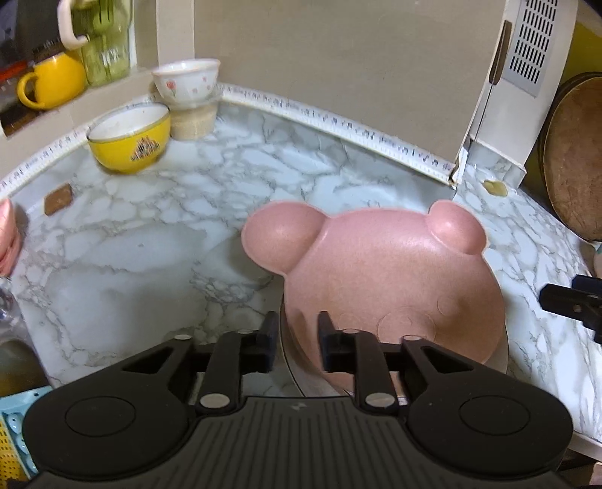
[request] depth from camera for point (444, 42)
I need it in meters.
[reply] I'd say 0.220 m.
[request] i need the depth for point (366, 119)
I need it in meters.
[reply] I'd say 0.347 m.
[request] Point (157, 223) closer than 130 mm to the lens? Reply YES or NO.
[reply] NO.
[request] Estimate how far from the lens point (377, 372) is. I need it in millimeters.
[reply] Its depth is about 72 mm.
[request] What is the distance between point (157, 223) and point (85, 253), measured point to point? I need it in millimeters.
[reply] roughly 99 mm
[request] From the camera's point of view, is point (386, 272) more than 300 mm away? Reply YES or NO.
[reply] NO.
